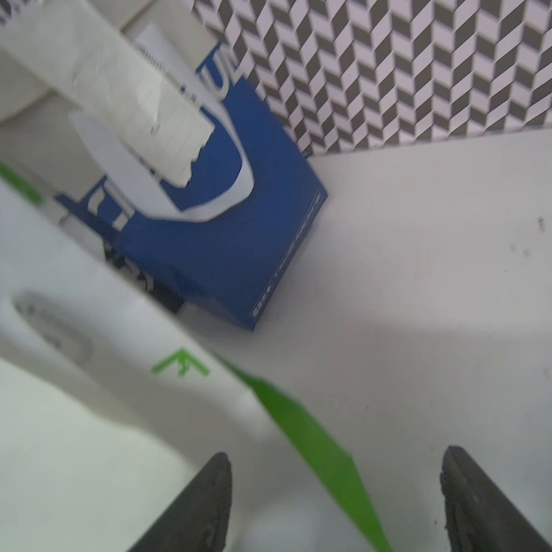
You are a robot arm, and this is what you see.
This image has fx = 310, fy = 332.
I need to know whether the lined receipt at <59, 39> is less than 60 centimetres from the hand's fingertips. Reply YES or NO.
YES.
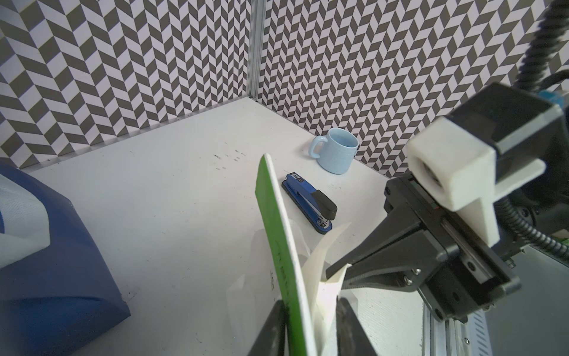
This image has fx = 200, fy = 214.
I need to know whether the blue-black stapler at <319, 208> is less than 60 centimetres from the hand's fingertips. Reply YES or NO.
YES.
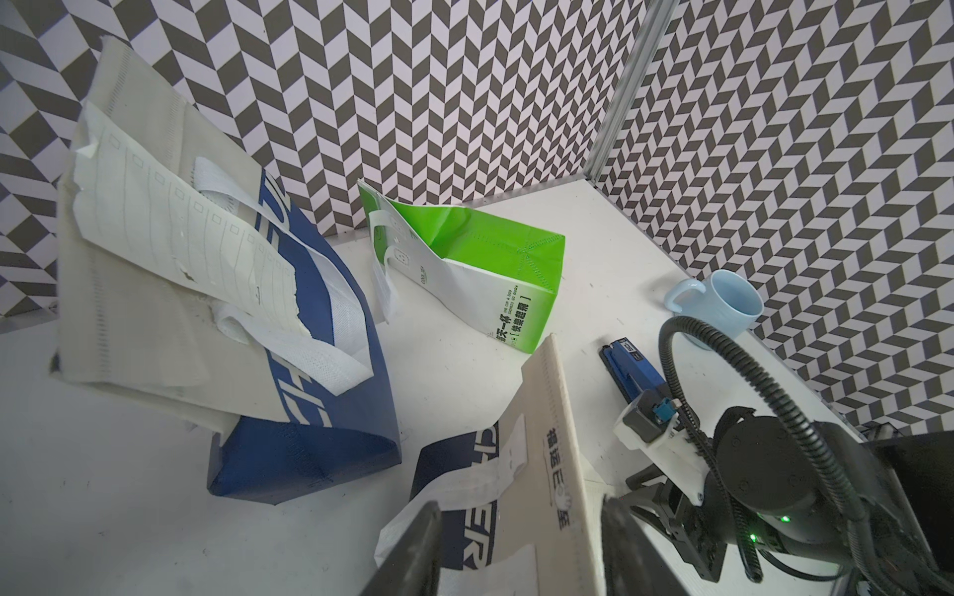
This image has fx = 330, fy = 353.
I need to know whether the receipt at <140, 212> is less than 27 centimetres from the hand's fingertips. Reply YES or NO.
YES.
